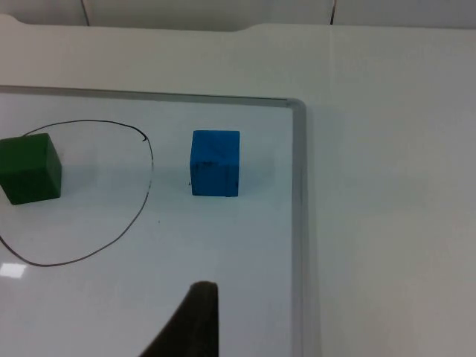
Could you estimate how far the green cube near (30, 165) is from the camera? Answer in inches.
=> Close to 17.2 in.
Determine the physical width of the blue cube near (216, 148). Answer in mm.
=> Roughly 48 mm.
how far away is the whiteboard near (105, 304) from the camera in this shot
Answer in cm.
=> Approximately 39.5 cm.
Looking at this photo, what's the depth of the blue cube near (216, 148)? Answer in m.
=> Roughly 0.451 m from the viewpoint.
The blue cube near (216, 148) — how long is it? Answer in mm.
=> 67 mm end to end.
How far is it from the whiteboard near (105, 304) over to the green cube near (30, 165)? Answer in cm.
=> Straight line: 15.3 cm.
